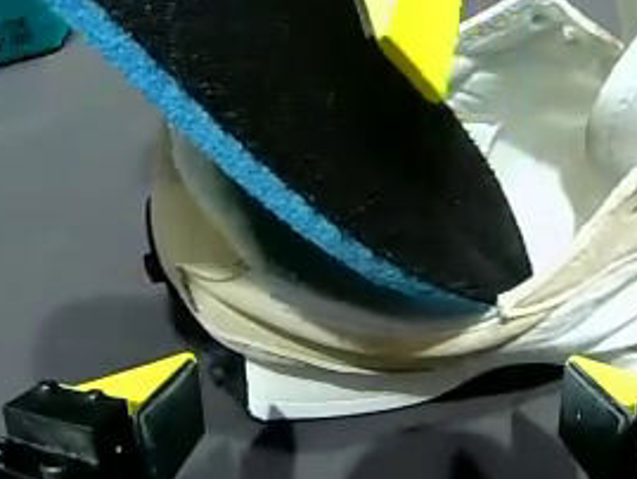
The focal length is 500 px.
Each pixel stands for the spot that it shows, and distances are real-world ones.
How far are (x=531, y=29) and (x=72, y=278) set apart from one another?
0.743ft

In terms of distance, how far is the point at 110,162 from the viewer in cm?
26.5

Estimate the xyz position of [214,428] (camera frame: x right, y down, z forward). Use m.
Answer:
(-0.043, 0.075, 0.189)

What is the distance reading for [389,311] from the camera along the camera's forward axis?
122mm

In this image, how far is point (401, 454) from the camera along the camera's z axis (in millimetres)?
177

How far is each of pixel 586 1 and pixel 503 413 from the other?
308 millimetres

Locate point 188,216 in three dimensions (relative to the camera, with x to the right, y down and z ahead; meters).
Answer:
(-0.033, -0.005, 0.123)

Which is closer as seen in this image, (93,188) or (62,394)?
(62,394)

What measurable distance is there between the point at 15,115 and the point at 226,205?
0.279 m

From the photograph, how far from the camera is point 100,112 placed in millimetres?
287

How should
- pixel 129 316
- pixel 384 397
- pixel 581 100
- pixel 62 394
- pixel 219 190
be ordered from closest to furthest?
pixel 62 394 < pixel 219 190 < pixel 581 100 < pixel 384 397 < pixel 129 316

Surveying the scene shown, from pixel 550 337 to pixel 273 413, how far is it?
105 millimetres

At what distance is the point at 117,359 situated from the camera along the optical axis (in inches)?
8.15

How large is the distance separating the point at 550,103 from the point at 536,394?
11.4 cm

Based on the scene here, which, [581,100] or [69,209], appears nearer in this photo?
[581,100]

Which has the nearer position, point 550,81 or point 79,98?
point 550,81

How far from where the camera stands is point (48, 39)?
319mm

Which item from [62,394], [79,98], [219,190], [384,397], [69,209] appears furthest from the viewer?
[79,98]

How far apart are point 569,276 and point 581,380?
0.027 meters

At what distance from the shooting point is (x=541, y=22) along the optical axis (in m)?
0.123

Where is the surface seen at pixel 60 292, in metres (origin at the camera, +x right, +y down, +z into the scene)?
(-0.129, 0.029, 0.226)

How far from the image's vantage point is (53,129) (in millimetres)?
285

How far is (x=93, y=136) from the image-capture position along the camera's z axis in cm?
27.7
